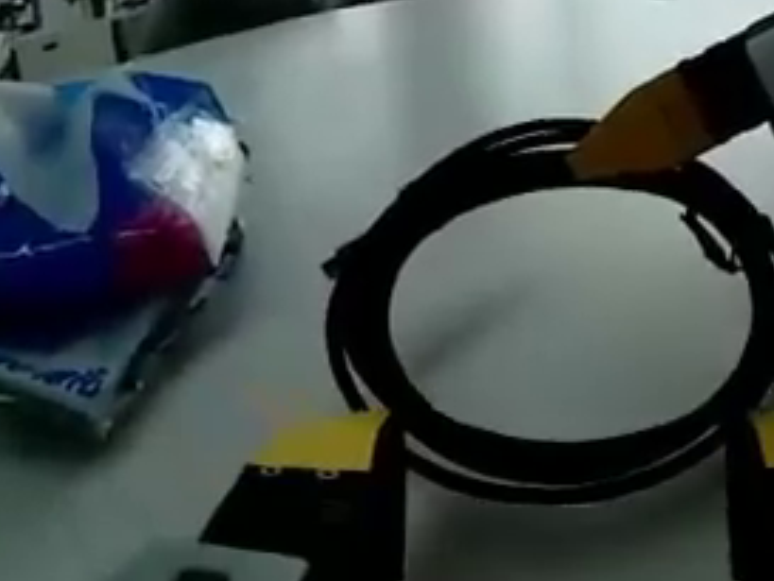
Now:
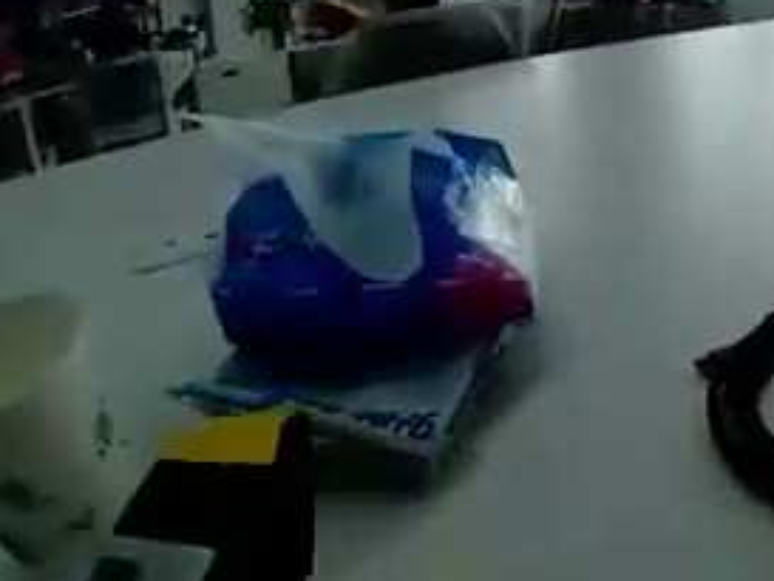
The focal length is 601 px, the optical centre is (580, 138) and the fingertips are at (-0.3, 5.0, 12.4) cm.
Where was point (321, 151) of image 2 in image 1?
[34, 103]
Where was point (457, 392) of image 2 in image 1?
[131, 347]
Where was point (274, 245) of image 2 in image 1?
out of view
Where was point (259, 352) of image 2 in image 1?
out of view
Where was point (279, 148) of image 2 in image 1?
out of view
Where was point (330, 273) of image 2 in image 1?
[38, 231]
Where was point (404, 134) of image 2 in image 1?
[99, 79]
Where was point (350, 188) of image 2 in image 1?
[60, 140]
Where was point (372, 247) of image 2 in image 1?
[64, 199]
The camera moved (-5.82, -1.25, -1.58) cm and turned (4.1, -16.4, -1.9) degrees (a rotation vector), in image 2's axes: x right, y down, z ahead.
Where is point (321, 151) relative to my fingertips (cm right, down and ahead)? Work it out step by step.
Same point in image 1: (34, 103)
Lens distortion: too large to triangulate
Estimated depth ≈ 23.4 cm
Right of the camera ≈ -10.8 cm
Down from the camera ≈ 0.6 cm
From the fingertips = (right, down, depth) - fingertips = (-10.8, 0.6, 23.4) - (-0.3, 5.0, 12.4) = (-10.5, -4.4, 11.0) cm
If I closed now, would that point be between the fingertips? no
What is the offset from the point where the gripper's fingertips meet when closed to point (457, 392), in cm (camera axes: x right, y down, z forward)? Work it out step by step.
Same point in image 1: (131, 347)
Lens distortion: too large to triangulate
Estimated depth ≈ 19.2 cm
Right of the camera ≈ -4.2 cm
Down from the camera ≈ 8.8 cm
From the fingertips = (right, down, depth) - fingertips = (-4.2, 8.8, 19.2) - (-0.3, 5.0, 12.4) = (-3.9, 3.8, 6.8) cm
If I closed now, would that point be between the fingertips? no
